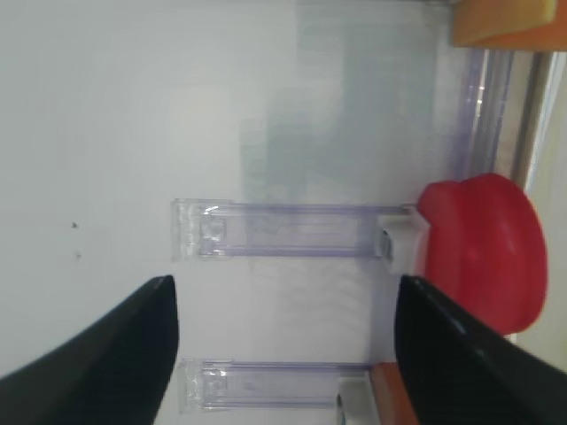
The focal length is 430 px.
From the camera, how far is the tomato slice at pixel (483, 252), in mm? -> ~195 mm.
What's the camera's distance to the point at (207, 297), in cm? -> ~28.8 cm.
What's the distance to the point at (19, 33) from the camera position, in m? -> ~0.248 m.
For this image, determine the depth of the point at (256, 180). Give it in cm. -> ~26.8 cm.
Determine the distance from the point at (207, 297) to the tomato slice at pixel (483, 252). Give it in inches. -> ~6.8 in.
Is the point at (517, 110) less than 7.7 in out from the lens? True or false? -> False.
